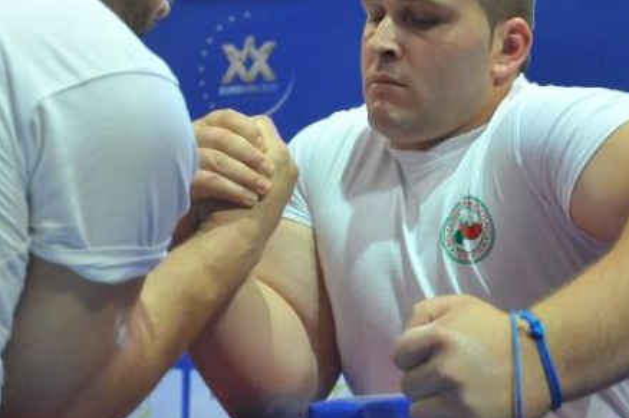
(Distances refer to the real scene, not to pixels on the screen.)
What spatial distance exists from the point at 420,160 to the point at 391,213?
0.10m

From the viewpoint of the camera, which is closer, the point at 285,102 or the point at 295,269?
the point at 295,269

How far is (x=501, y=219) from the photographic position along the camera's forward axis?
167 cm

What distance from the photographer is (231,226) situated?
4.75 feet

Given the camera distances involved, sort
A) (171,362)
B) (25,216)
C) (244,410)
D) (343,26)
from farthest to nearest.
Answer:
(343,26), (244,410), (171,362), (25,216)

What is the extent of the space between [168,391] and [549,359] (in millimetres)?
3213

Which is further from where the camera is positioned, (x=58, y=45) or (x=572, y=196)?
(x=572, y=196)

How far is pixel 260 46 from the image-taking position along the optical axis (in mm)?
4078

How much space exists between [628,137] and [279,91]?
2.65 meters

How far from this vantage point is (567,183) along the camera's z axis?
1492mm

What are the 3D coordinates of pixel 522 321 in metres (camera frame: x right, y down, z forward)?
(0.19, 0.10, 1.09)

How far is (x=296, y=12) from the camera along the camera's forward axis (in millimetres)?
3996

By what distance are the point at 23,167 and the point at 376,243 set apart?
0.82 m

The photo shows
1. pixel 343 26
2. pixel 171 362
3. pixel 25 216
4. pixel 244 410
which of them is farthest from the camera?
pixel 343 26

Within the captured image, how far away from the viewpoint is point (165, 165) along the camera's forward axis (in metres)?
1.10

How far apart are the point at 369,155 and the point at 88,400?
869mm

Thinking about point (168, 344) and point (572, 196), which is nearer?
point (168, 344)

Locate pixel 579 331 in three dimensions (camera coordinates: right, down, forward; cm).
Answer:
(24, 11, 110)

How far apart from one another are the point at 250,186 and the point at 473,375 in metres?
0.53

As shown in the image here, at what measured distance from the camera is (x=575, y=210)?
4.93 ft

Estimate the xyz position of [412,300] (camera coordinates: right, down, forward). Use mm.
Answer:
(140, 131, 1743)

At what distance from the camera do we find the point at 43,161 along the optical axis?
3.47ft

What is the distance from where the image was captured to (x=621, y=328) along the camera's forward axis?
3.66ft
